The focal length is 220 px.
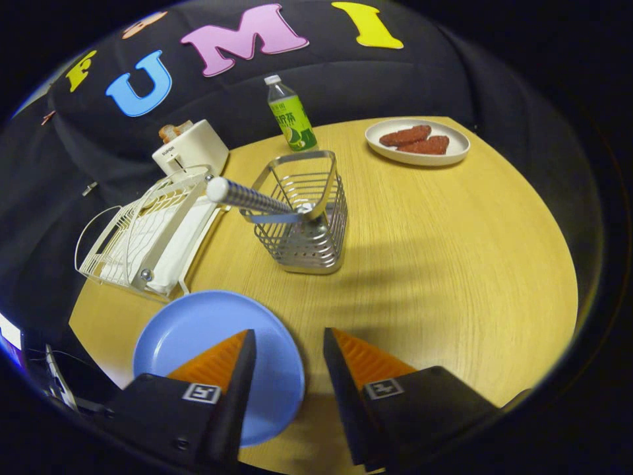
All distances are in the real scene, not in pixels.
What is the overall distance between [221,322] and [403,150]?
0.384 m

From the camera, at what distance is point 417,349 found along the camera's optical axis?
0.456ft

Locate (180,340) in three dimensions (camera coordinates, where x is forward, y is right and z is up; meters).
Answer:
(0.186, -0.154, -0.137)

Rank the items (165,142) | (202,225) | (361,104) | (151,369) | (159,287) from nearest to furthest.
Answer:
(151,369) < (159,287) < (202,225) < (165,142) < (361,104)

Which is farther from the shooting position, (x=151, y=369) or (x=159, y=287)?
(x=159, y=287)

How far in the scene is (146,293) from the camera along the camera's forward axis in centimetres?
27.2

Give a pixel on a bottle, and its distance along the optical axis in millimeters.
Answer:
(291, 115), 336 millimeters

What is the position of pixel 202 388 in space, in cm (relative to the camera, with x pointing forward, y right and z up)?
(5.5, -4.3, -6.9)

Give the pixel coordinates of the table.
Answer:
[455, 264]

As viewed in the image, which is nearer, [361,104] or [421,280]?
[421,280]

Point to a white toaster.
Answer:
(191, 148)

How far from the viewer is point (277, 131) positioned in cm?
61.7

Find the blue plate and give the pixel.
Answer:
(204,336)

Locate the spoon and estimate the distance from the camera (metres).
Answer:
[257,201], 0.134 metres

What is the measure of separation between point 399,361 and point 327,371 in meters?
0.084

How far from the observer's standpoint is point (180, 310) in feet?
0.675

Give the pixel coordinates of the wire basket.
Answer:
(304,218)

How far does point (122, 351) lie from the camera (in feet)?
0.618

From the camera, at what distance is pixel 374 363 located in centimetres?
9.2

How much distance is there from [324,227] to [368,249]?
0.230 ft

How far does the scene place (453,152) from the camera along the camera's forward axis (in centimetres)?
28.7

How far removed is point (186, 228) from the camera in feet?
1.161

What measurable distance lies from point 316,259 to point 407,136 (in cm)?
33.2
